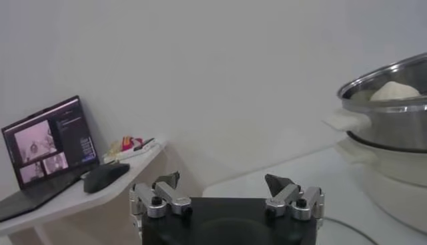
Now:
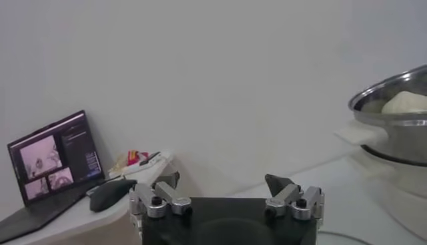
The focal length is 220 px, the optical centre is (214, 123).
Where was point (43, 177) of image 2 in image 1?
[38, 161]
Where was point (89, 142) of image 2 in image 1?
[83, 127]
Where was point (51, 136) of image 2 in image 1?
[46, 121]
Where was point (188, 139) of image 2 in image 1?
[182, 126]
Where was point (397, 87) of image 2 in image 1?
[385, 78]
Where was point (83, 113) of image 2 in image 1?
[78, 98]
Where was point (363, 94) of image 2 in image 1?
[353, 84]
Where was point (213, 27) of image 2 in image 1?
[208, 14]
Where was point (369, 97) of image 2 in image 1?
[358, 87]
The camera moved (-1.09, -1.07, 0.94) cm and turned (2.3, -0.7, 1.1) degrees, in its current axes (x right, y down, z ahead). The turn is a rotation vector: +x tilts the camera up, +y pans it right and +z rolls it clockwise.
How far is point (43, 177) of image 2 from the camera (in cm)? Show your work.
Same point in image 1: (38, 161)
Lens distortion: small
Without the rotation = (38, 161) rotated by (-2.3, 0.7, -1.1) degrees = (42, 173)
Shift in y = 173 - 177 = -4 px, too small to triangulate
Depth ≈ 77.3 cm
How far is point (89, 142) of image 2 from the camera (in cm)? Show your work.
Same point in image 1: (83, 127)
Lens distortion: small
Without the rotation = (83, 127) rotated by (-2.3, 0.7, -1.1) degrees = (87, 138)
Shift in y = 138 - 142 = -4 px, too small to triangulate
Depth ≈ 73.9 cm
